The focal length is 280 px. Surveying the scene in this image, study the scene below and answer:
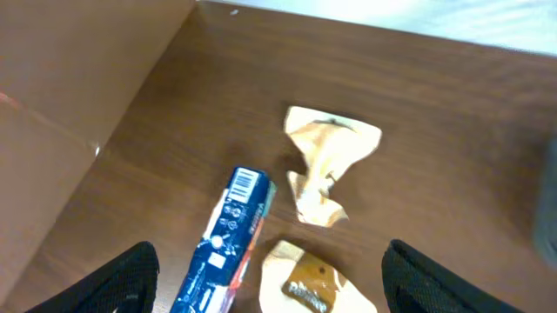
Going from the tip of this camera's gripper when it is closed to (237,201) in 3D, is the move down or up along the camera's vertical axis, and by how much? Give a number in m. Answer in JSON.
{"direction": "down", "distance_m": 0.027}

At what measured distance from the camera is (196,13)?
26.12 inches

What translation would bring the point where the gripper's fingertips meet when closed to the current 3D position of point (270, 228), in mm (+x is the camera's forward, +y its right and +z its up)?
(346, -13, -77)

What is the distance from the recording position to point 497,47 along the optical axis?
0.495 m

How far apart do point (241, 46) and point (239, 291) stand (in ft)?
1.548

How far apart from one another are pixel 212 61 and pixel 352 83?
11.55 inches

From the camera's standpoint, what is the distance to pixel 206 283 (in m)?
0.356

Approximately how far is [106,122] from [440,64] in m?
0.636

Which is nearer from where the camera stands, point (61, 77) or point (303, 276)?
point (303, 276)

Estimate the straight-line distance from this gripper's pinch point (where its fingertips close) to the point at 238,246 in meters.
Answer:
0.290

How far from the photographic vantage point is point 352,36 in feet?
1.829

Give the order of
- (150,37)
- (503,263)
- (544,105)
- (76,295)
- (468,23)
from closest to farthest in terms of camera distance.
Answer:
(76,295) → (503,263) → (544,105) → (468,23) → (150,37)

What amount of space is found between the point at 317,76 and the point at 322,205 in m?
0.267

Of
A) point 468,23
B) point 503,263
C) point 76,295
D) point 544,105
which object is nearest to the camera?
point 76,295

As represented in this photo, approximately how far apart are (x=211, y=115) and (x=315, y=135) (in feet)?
0.717

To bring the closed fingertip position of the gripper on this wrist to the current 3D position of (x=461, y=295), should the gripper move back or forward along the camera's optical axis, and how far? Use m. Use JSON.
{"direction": "back", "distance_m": 0.036}

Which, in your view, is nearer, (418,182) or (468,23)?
(418,182)

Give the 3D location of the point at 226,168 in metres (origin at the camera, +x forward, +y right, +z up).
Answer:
(0.494, -0.092, -0.019)

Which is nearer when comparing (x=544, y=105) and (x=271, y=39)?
(x=544, y=105)

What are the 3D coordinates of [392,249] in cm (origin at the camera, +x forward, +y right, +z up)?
(8.8, 3.6, -2.9)

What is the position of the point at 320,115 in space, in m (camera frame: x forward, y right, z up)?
(0.474, 0.069, 0.070)

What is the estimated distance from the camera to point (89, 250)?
479 millimetres

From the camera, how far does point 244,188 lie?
39.4cm

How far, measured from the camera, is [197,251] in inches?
15.09

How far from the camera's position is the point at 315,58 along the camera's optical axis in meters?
0.553

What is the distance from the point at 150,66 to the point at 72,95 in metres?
0.178

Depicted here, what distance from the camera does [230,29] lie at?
624mm
